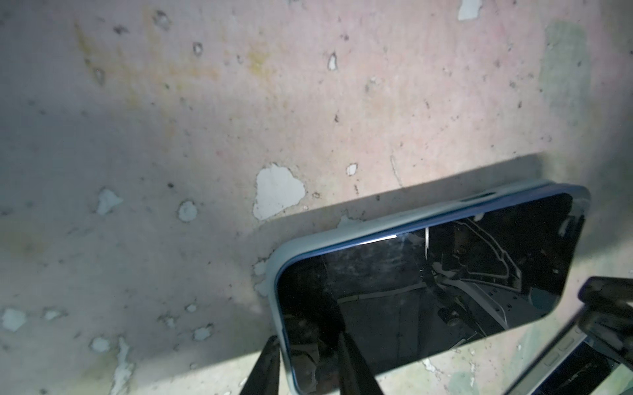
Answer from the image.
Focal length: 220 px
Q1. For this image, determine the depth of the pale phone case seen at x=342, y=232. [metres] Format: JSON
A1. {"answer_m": 0.085}

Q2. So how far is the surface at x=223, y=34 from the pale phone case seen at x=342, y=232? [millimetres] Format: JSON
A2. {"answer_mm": 72}

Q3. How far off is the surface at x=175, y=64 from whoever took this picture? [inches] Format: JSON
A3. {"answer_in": 2.6}

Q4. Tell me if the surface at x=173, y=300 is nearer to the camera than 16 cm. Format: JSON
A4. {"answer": true}

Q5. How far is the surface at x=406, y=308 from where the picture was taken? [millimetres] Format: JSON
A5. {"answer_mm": 95}

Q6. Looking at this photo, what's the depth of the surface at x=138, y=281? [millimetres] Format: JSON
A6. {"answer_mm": 79}

